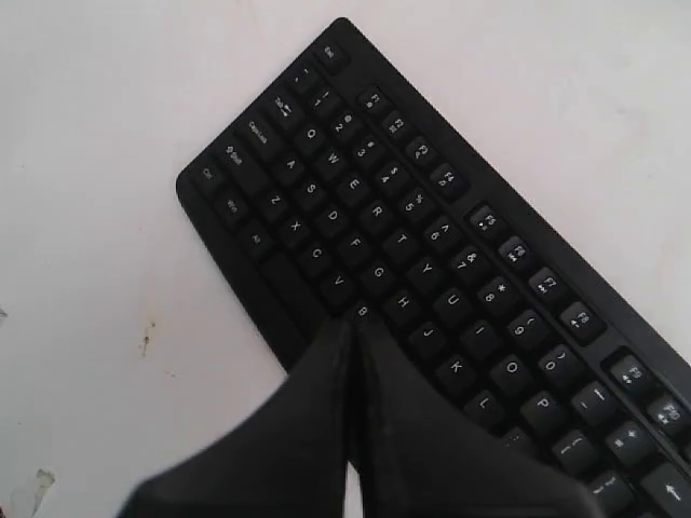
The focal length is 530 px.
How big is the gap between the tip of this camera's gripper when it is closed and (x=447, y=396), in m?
0.133

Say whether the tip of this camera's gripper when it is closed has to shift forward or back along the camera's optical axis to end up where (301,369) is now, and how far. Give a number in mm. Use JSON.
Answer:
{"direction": "back", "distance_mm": 29}

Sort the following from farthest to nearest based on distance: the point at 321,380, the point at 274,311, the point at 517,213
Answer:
the point at 274,311, the point at 517,213, the point at 321,380

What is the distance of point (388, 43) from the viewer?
299 mm

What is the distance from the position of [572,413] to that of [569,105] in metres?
0.145

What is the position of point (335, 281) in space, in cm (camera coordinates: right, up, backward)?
(-0.5, -2.2, -26.5)

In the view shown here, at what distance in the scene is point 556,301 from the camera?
23.1 cm

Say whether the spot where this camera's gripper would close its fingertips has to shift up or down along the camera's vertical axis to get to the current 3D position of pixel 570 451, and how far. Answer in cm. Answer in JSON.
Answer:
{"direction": "down", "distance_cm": 5.4}

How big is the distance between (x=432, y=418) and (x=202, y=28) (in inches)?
12.72

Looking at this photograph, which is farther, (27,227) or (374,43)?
(27,227)

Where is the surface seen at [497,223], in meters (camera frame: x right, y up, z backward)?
(0.070, 0.006, -0.243)

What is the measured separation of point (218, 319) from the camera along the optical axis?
302 millimetres

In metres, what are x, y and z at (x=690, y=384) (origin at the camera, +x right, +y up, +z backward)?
(0.137, -0.058, -0.213)

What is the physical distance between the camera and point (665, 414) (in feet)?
0.695

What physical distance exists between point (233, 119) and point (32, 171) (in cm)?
15.0

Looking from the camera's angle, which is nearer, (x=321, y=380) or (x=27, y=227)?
(x=321, y=380)

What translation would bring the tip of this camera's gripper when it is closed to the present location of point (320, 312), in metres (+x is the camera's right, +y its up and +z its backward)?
(-0.014, -0.004, -0.145)

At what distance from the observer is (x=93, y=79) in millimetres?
357

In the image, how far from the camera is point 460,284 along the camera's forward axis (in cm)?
24.5

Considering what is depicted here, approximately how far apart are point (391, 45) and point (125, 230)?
0.194 meters

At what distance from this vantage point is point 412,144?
0.262 meters

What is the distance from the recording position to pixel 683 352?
0.234 metres

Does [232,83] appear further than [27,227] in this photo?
No

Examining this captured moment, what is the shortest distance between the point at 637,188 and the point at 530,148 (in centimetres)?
5.1

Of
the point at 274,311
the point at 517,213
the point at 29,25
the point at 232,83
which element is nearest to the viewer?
the point at 517,213

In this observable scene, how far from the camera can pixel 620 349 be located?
0.222 m

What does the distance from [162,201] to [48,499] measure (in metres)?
0.188
